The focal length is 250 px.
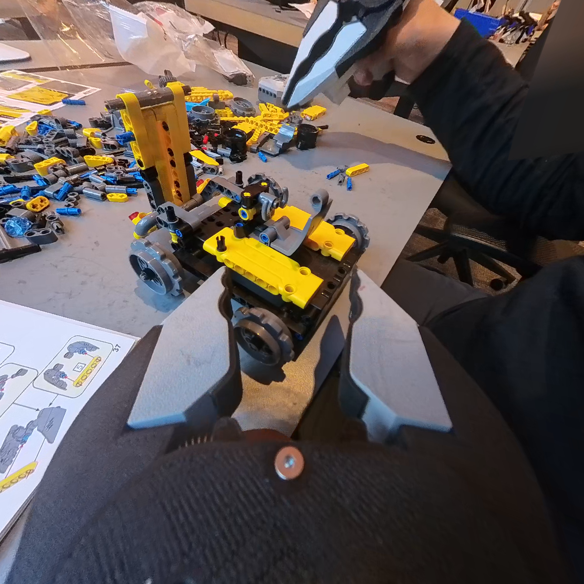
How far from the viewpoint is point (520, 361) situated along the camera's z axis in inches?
6.00

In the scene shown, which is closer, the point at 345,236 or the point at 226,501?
the point at 226,501

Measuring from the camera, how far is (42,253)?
0.17 m

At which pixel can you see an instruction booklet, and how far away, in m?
(47,363), 0.129 m

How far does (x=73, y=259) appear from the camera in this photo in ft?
0.56

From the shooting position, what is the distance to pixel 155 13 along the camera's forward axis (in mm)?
445

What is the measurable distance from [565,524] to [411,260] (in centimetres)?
110.7

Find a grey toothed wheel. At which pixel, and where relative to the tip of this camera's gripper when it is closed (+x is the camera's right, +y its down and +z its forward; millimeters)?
[262, 338], offset (-14, 38, -33)

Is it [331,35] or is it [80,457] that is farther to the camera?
[331,35]

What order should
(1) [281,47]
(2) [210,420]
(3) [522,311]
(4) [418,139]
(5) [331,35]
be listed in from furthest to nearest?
(1) [281,47] > (4) [418,139] > (5) [331,35] > (3) [522,311] > (2) [210,420]

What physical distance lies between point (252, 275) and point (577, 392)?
0.18 meters

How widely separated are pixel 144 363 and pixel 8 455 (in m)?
0.09

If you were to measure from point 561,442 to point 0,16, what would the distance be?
716mm

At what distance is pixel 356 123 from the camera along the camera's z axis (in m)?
0.44

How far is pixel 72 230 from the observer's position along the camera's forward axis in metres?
0.19

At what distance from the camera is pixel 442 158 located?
0.39 metres

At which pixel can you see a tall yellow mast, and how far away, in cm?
(158, 142), 15.5 cm

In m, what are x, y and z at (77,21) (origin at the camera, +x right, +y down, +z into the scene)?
(-0.293, -0.369, 0.335)

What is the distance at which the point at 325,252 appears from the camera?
161 mm

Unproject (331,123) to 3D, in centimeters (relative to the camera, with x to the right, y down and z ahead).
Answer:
(6.8, -28.9, 42.0)
